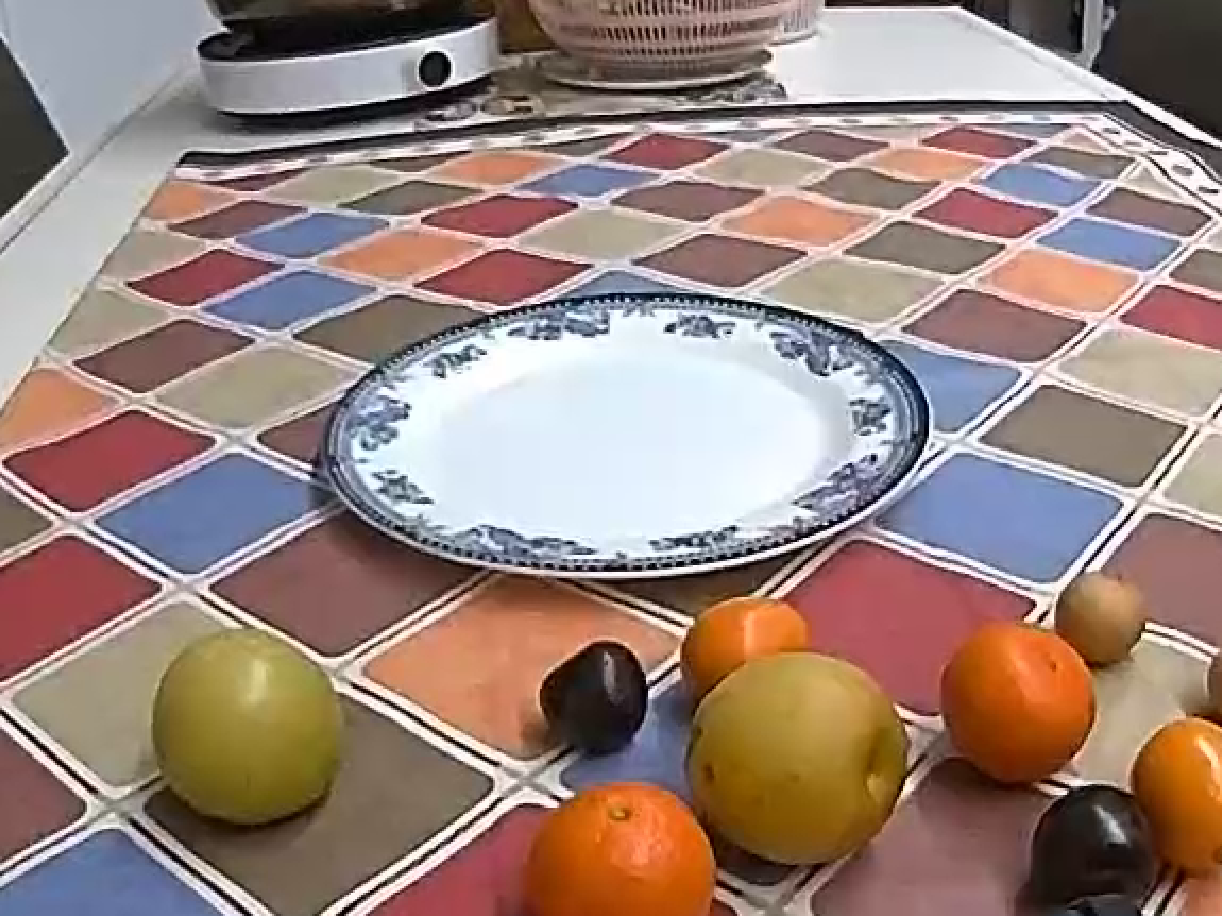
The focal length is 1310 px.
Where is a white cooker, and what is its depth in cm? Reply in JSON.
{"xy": [349, 64], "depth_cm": 94.2}
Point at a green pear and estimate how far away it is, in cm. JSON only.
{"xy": [247, 723], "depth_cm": 30.8}
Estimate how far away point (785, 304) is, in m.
0.583
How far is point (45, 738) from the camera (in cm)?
36.1
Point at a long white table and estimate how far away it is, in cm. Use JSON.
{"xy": [126, 156], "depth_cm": 98.6}
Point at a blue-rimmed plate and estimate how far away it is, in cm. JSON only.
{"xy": [381, 453], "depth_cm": 47.0}
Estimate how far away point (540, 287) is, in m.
0.625
